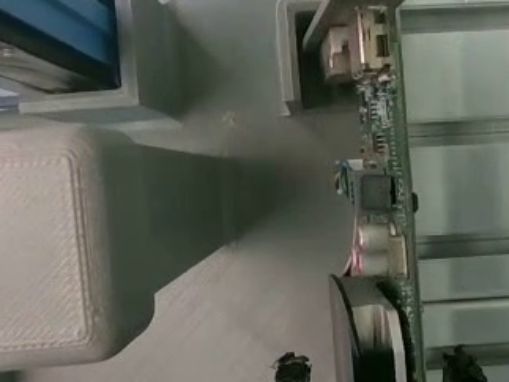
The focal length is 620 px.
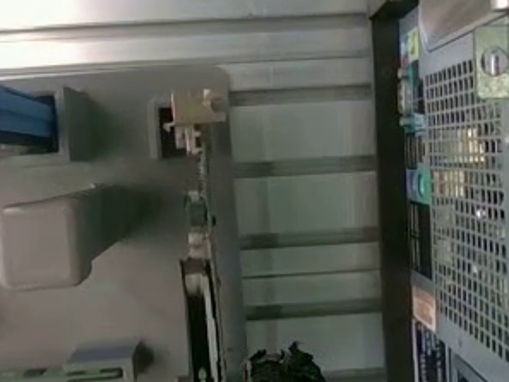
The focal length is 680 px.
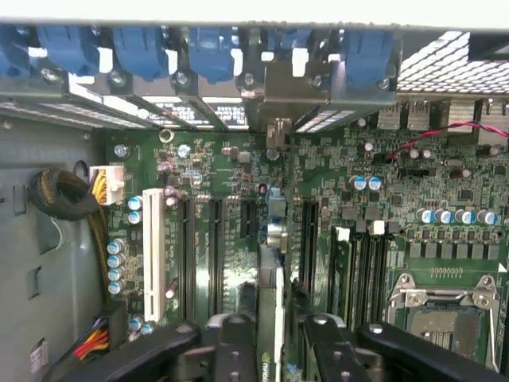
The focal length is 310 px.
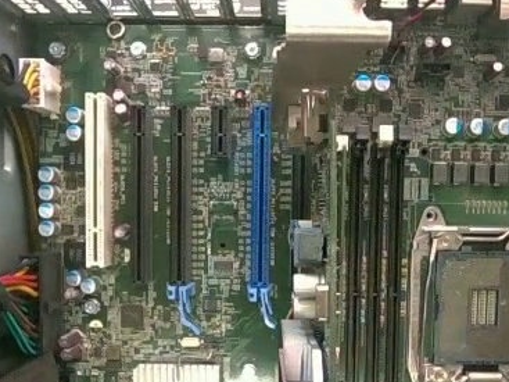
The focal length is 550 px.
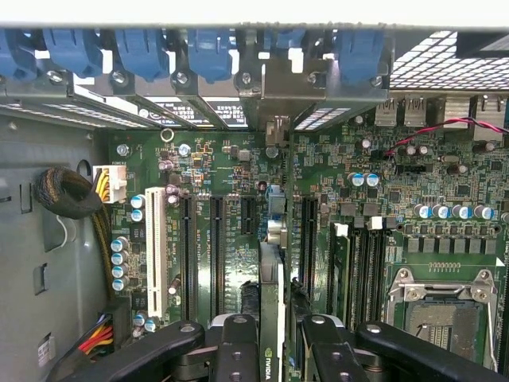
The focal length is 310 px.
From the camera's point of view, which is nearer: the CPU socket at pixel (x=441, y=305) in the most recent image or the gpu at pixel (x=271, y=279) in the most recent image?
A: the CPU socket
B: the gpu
B
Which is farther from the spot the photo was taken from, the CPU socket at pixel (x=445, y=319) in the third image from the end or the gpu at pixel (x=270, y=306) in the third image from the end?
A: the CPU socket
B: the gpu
A
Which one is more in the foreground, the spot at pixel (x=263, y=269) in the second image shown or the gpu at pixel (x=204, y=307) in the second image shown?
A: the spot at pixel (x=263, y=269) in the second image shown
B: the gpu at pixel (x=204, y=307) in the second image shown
B
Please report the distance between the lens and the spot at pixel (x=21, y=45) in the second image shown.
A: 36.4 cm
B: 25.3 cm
A
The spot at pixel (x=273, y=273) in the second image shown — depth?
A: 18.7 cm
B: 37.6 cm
B
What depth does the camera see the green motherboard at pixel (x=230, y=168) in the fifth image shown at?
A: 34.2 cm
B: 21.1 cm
B
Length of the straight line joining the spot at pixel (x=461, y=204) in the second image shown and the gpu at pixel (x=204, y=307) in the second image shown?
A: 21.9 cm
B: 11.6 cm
B
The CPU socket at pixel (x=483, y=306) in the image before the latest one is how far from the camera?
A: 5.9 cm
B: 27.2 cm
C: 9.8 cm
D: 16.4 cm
B
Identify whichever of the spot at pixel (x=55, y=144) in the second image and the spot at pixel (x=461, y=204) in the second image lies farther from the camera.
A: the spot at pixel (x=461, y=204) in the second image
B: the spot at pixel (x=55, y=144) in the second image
B
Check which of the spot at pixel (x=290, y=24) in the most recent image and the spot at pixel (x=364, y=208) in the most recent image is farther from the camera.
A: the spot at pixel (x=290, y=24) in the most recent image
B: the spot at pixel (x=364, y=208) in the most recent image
B
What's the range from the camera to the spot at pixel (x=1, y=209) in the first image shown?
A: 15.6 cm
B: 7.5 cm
B
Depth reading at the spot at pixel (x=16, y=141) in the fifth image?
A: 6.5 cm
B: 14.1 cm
B
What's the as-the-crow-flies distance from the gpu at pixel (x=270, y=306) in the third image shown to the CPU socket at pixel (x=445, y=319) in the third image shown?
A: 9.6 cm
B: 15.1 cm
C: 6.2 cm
B
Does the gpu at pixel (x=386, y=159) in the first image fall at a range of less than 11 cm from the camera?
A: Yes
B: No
B
